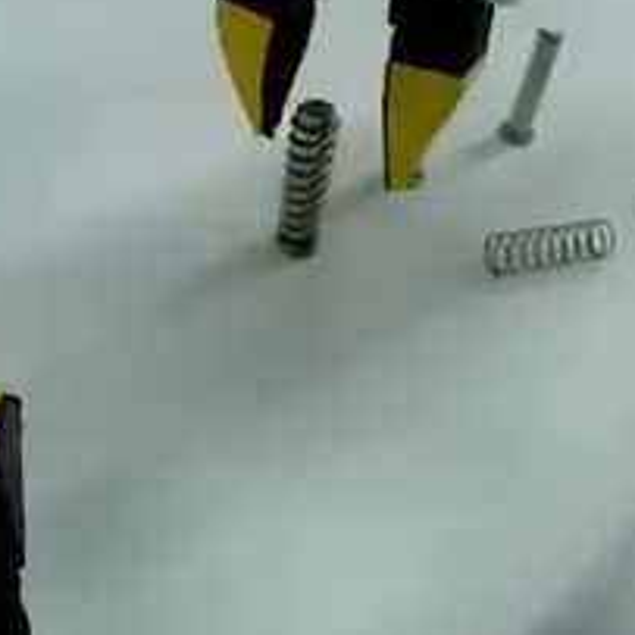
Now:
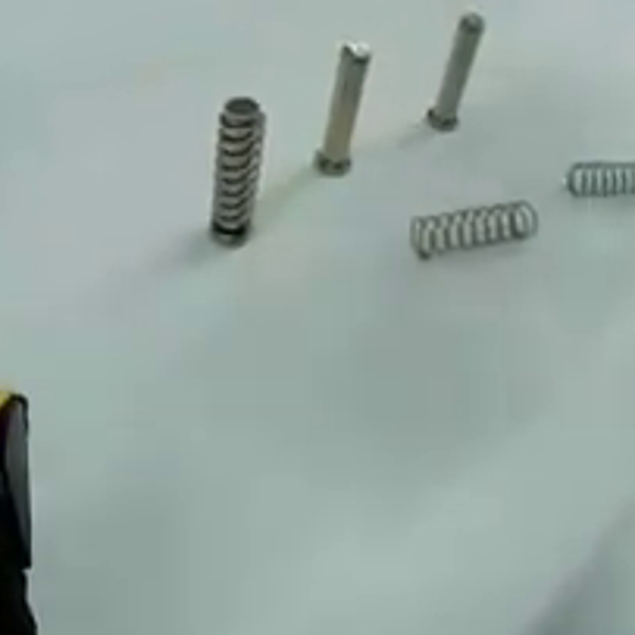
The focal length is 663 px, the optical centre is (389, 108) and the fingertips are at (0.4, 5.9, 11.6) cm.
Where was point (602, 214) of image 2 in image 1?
out of view
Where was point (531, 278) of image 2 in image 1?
[605, 298]
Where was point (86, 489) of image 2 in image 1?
[106, 492]
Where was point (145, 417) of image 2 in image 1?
[190, 431]
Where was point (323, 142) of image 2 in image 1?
[383, 156]
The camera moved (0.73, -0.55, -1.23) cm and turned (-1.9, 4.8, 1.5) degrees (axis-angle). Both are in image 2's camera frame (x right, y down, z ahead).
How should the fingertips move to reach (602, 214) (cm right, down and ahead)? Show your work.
Match in image 1: out of view, so can't triangulate
Depth: about 29.6 cm
Right of the camera: about 10.0 cm
Down from the camera: about 4.9 cm
Offset = (right, down, depth) - fingertips = (10.0, 4.9, 29.6) - (0.4, 5.9, 11.6) = (9.6, -1.0, 18.0) cm
Would the fingertips close on that exact spot? no
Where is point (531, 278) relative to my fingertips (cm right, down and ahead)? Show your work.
Match in image 1: (605, 298)
Lens distortion: too large to triangulate
Depth: about 25.4 cm
Right of the camera: about 5.7 cm
Down from the camera: about 6.8 cm
Offset = (right, down, depth) - fingertips = (5.7, 6.8, 25.4) - (0.4, 5.9, 11.6) = (5.3, 0.9, 13.8) cm
Would the fingertips close on that exact spot? no
